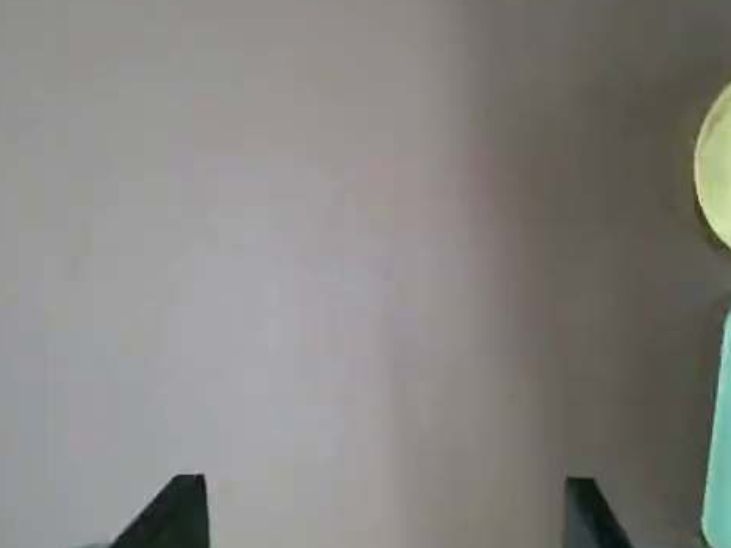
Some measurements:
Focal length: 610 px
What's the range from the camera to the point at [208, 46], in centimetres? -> 52.6 centimetres.
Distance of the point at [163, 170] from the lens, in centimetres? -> 54.6 centimetres.
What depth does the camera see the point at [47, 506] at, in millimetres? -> 609 millimetres.
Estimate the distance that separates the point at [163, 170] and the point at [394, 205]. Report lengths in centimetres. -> 20.3 centimetres.
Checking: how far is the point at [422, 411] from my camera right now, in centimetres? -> 56.7 centimetres.
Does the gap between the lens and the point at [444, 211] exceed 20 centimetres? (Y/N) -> Y.
